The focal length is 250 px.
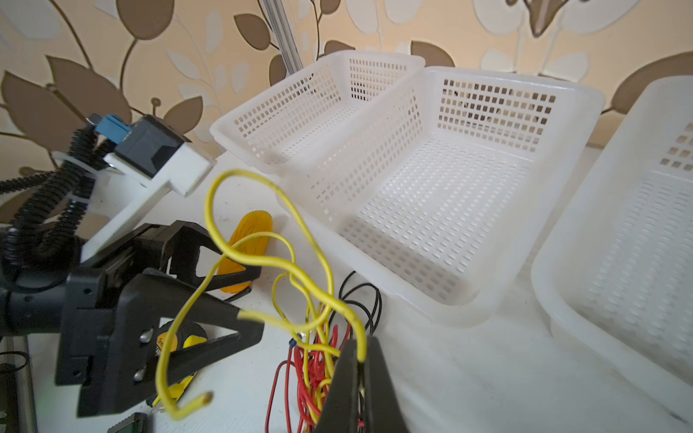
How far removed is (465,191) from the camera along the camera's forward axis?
36.4cm

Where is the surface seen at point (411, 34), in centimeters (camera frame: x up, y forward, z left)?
(33.1, 47.0, -12.6)

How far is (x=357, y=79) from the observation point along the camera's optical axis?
0.570 metres

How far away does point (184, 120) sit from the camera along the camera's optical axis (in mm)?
603

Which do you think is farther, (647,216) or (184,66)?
(184,66)

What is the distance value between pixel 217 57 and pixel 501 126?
633mm

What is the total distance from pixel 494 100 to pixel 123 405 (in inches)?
19.21

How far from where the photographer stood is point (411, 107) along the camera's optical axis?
16.73 inches

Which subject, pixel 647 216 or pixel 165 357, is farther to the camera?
pixel 647 216

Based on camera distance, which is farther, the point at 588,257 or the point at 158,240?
the point at 588,257

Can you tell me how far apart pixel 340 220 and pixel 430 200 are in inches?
5.42

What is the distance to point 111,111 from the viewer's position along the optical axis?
510 millimetres

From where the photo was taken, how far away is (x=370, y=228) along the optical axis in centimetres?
36.4

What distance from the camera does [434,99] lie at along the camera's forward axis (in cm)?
43.1

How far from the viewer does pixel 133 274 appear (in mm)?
181

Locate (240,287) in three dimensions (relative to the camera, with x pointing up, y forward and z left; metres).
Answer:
(-0.088, 0.345, 0.140)

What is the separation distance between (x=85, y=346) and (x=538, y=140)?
1.622ft

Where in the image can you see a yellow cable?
[355,325]
